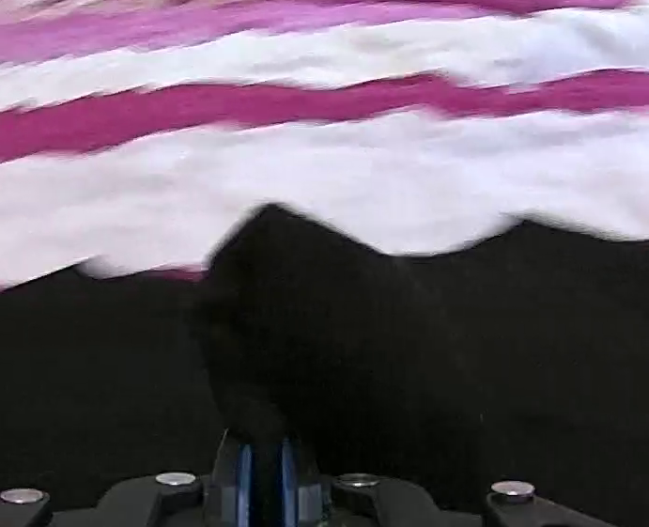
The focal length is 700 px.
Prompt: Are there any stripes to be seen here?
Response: Yes, there are.

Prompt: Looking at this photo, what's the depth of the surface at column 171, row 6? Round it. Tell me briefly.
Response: From the lens, the surface at column 171, row 6 is about 126 cm away.

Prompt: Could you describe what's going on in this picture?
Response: A gripper at the bottom of the view appears to be pinching a piece of black fabric, which is bunched up into a raised fold. Behind it lies a rumpled cloth with white, pink and purple stripes.

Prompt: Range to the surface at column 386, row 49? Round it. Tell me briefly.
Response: The surface at column 386, row 49 has a depth from the camera of 77 cm.

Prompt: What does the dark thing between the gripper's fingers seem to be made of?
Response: It seems to be made of soft woven or knitted fabric.

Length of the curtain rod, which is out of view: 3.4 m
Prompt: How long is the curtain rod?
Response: The curtain rod is 3.4 m long.

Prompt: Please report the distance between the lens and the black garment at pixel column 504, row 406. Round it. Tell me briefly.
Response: The black garment at pixel column 504, row 406 lies at roughly 27 cm from the camera.

